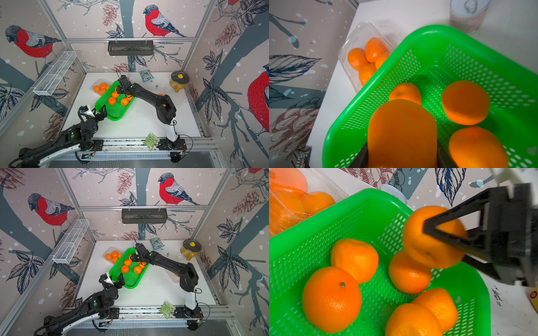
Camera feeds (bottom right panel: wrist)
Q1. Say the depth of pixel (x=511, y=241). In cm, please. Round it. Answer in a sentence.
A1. From the lens, pixel (x=511, y=241) is about 21 cm away.

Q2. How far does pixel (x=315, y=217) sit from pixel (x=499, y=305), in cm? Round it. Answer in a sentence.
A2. The estimated distance from pixel (x=315, y=217) to pixel (x=499, y=305) is 52 cm.

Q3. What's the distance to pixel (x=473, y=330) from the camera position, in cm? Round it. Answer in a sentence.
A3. The range from the camera to pixel (x=473, y=330) is 35 cm.

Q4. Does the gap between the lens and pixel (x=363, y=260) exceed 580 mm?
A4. nope

